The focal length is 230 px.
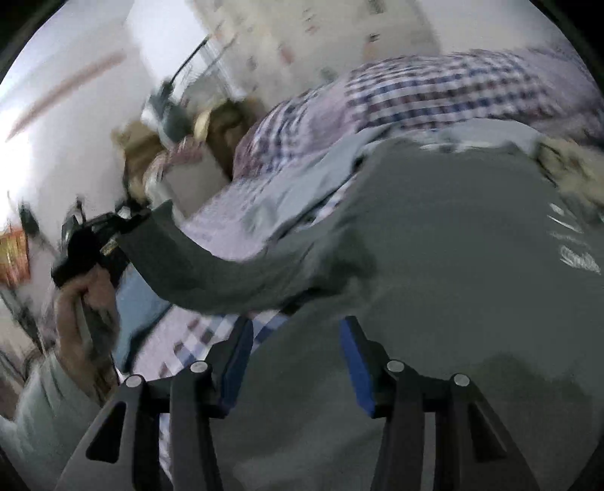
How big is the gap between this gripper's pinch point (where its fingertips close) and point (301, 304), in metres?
0.12

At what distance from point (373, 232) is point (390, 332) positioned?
0.12 meters

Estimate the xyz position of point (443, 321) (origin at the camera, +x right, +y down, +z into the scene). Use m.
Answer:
(0.116, 0.048, 0.156)

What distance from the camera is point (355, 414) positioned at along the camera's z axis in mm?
140

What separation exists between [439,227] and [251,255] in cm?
31.3

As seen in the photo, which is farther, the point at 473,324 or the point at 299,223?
the point at 299,223

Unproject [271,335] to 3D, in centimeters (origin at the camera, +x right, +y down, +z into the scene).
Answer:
(-2.8, 7.7, 23.7)

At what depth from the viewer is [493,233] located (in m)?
0.17

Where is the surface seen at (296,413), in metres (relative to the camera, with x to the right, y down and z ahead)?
(-0.001, 0.124, 0.162)

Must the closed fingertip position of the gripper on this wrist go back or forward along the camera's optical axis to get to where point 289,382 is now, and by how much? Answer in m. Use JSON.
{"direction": "forward", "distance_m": 0.057}

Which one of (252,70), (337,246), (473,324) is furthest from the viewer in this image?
(252,70)

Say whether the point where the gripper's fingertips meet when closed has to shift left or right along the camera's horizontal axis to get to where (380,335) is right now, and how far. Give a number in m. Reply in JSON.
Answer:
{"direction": "right", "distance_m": 0.067}

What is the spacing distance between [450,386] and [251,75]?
159.0 cm

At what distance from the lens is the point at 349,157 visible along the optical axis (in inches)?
18.75

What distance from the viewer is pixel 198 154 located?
3.546 ft

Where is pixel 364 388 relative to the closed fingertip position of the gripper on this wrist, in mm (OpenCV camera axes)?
(22, 9, -57)

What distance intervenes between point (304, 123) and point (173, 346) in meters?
0.75

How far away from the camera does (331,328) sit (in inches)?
8.26

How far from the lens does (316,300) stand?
0.795ft

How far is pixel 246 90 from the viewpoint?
1.18 metres

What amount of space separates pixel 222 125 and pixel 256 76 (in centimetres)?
38.8

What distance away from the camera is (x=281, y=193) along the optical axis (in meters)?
0.55

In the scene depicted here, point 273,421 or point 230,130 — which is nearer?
point 273,421

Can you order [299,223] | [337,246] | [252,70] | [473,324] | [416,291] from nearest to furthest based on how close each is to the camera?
[473,324] < [416,291] < [337,246] < [299,223] < [252,70]

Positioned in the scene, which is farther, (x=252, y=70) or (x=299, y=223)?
(x=252, y=70)

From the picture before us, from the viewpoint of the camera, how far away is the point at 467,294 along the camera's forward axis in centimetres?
15.7

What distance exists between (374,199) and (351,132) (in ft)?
1.30
